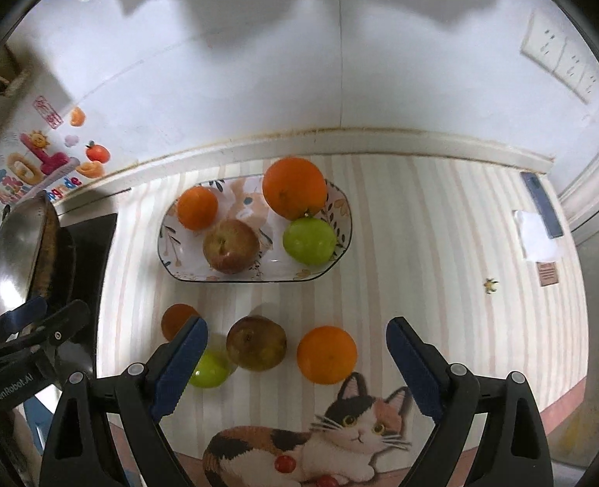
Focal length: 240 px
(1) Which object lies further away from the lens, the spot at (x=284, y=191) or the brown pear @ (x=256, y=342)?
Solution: the spot at (x=284, y=191)
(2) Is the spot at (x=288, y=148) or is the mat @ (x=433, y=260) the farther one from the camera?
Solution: the spot at (x=288, y=148)
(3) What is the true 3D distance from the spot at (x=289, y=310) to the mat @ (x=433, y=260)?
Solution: ~0.206 m
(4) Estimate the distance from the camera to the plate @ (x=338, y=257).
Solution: ~0.281 m
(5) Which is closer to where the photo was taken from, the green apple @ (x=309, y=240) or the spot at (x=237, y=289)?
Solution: the green apple @ (x=309, y=240)
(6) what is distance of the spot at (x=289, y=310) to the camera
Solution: ~0.290 m
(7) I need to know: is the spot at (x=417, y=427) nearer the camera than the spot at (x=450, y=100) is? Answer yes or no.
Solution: yes
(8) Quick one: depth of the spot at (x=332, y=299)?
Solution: ~0.290 m
